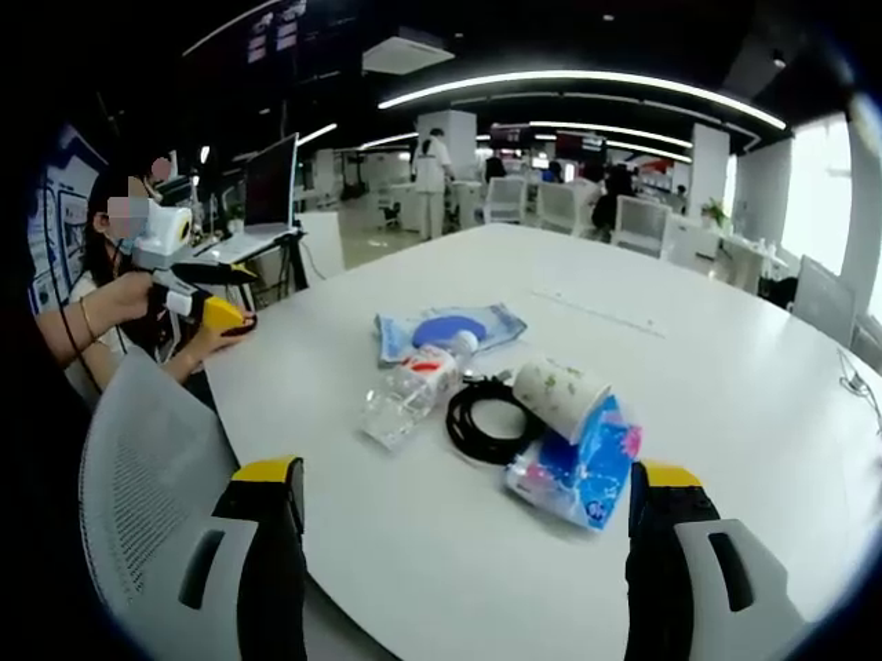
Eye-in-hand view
width of the paper cup at column 561, row 393 in scene (m): 0.06
nearer item, the paper cup at column 561, row 393 vs the white strip at column 430, row 92: paper cup
